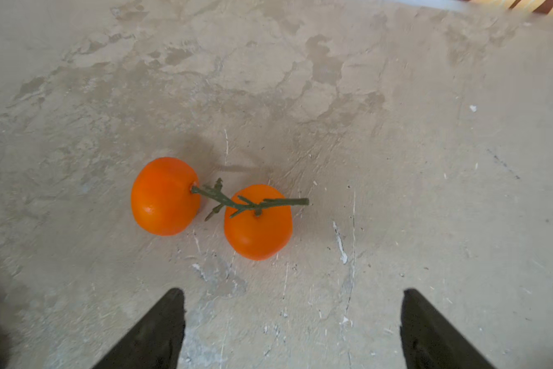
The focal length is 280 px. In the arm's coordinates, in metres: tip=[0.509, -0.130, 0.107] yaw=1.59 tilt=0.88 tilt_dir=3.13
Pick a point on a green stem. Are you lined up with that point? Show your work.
Green stem: at (226, 202)
Spot straight below the gripper: (284, 296)
Offset right in the image: about -0.036 m
Offset up in the image: about 0.049 m
Image right, in the arm's axes = (cos(yaw), sin(yaw)) = (cos(1.59), sin(1.59)) = (-0.019, 1.000)
Image up, in the arm's axes = (-sin(yaw), cos(yaw)) = (-1.000, -0.019)
Move = offset right * image right + offset up * image up = -0.036 * (-0.019, 1.000) + 0.049 * (-1.000, -0.019) = (-0.048, -0.037) m
Target = tip + move = (0.509, -0.130) + (-0.048, -0.037) = (0.461, -0.167) m
Distance to move = sqrt((-0.048)^2 + (-0.037)^2) = 0.061 m
Lined up (within 0.02 m)? 0.061 >= 0.02, so no
